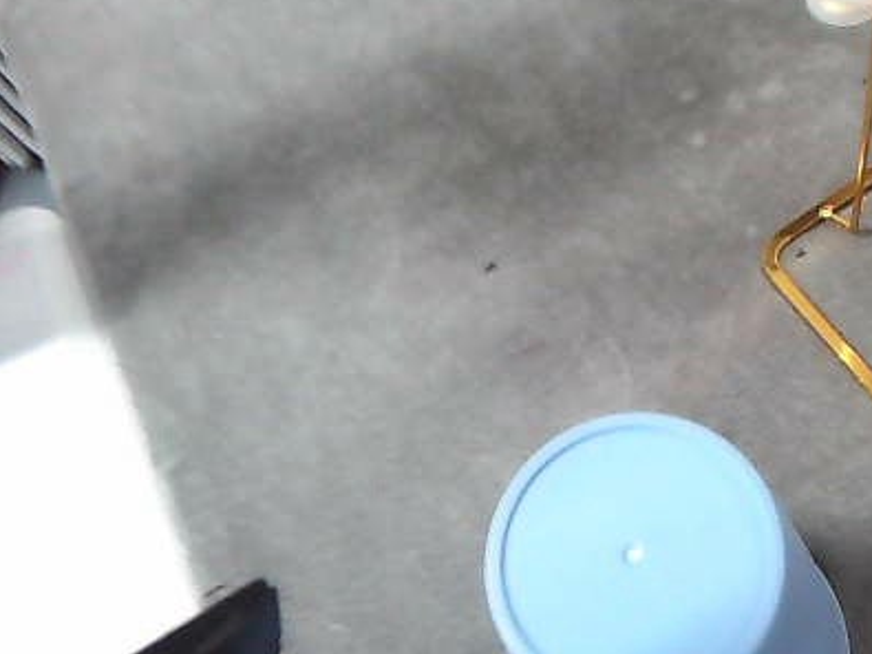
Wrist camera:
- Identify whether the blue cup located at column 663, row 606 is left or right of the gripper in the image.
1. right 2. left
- 1
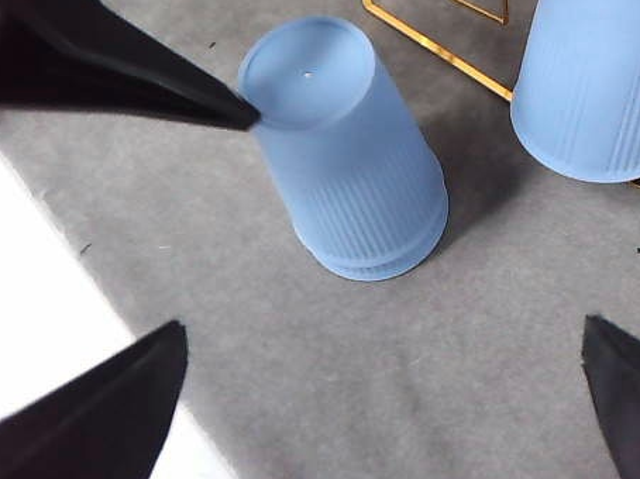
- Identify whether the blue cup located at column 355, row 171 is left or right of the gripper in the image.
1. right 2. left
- 2
